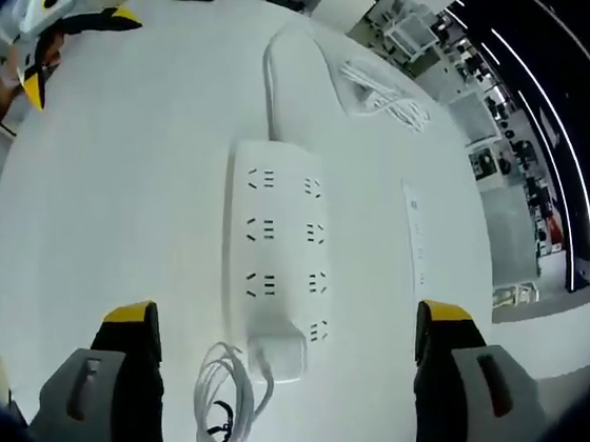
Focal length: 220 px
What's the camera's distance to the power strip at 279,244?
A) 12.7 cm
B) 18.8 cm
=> B
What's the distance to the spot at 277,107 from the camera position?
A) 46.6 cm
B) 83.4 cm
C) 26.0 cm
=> C
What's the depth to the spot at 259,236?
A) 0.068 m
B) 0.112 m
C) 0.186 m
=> C
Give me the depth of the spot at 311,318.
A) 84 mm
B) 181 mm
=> B
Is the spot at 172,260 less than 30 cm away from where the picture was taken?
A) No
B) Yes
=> B
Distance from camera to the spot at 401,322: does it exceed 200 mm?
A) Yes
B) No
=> A
